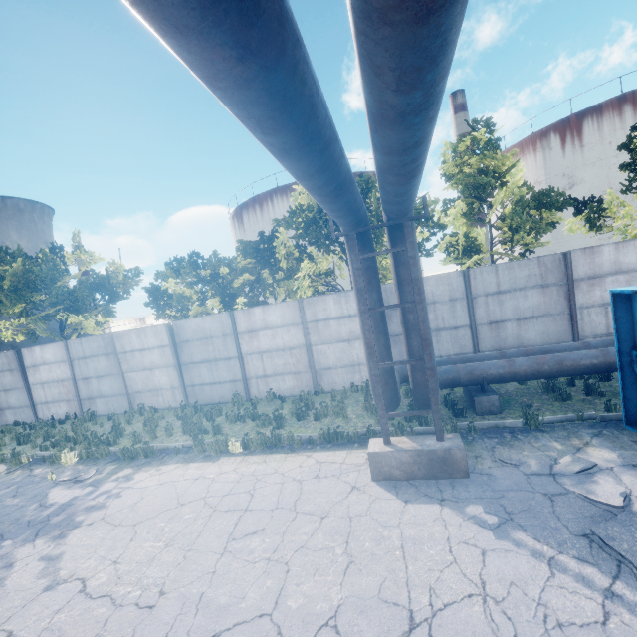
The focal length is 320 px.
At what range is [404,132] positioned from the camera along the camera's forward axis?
2395mm

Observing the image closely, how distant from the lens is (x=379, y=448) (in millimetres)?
6199

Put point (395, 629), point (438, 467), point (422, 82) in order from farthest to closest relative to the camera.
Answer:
point (438, 467) > point (395, 629) > point (422, 82)

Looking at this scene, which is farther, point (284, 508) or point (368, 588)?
point (284, 508)

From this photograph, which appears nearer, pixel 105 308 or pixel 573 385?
pixel 573 385

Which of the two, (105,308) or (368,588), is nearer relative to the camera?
(368,588)

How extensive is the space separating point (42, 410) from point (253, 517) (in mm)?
15896

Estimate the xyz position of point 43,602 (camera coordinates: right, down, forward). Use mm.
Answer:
(-4054, 4186, 4691)

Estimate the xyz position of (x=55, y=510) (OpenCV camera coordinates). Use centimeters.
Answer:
(-598, 435, 723)

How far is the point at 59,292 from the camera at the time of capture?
15.8m

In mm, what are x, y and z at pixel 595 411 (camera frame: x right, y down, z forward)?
(6361, 2135, 7309)

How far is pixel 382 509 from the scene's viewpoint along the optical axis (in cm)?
538

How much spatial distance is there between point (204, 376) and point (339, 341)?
5977 mm

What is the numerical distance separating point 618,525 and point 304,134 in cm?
596

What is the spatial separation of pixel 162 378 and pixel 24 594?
924 cm

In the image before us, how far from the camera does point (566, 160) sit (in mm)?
66500

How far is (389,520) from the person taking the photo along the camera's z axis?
5.10 meters

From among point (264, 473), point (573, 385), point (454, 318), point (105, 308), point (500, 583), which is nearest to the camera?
point (500, 583)

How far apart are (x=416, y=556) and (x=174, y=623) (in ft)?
10.5

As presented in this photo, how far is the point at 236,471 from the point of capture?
752 cm

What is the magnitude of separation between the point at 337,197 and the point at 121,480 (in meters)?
8.77

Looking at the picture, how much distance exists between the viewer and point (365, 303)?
19.9 feet

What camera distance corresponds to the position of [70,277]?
52.0ft
